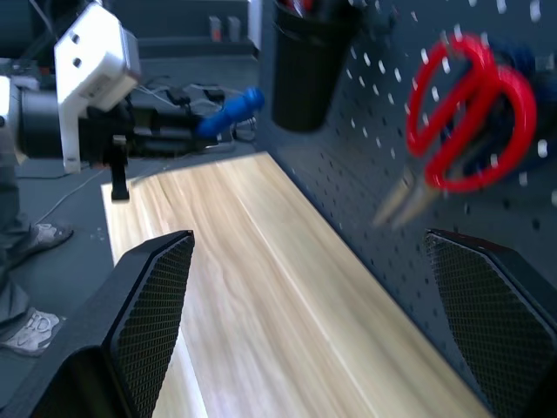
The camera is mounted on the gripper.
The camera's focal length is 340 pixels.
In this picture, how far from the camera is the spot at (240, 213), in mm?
522 mm
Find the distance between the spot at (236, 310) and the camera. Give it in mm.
394 mm
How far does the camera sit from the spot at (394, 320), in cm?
39.4 cm
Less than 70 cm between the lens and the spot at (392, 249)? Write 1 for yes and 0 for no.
1
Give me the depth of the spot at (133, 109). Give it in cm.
25.7 cm
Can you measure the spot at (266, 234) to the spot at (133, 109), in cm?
27.5 cm
